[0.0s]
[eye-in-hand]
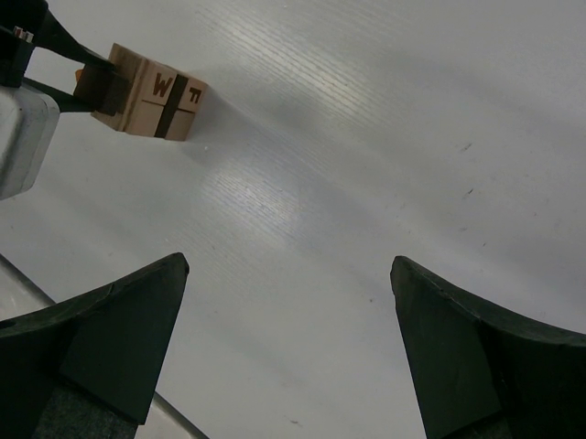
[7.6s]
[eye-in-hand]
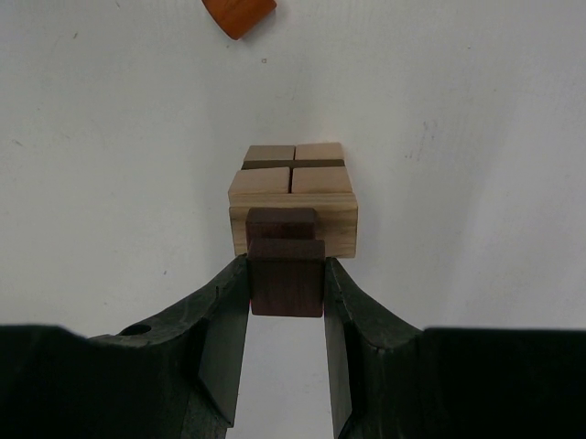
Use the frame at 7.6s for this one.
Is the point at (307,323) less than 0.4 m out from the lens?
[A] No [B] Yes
B

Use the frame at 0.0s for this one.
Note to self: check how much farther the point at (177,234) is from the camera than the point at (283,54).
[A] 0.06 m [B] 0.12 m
A

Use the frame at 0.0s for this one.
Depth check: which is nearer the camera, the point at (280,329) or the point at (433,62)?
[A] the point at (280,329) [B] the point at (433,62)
B

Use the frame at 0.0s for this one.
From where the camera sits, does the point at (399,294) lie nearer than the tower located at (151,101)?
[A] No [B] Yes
B

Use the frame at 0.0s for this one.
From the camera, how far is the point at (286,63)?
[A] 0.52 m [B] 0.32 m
B

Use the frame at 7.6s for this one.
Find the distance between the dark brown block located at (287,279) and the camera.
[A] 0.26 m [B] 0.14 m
B

